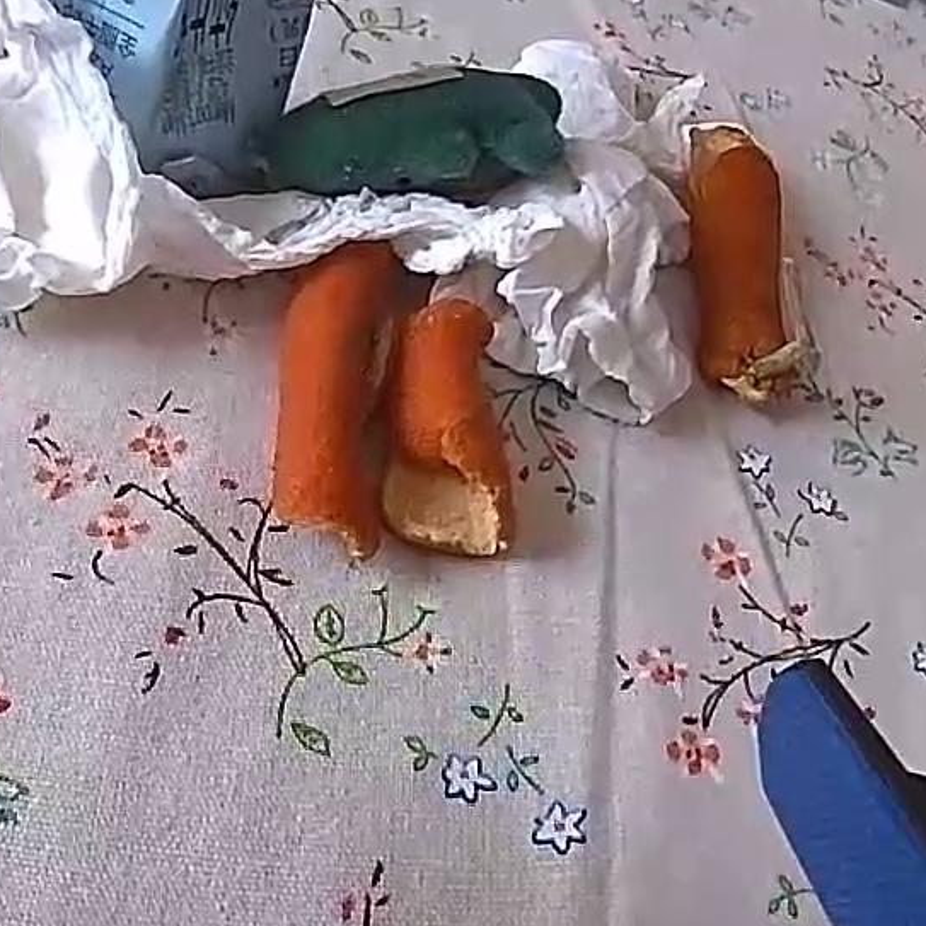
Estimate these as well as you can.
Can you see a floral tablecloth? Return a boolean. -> true
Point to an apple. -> not visible
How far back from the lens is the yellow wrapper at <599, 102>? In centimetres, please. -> no yellow wrapper visible
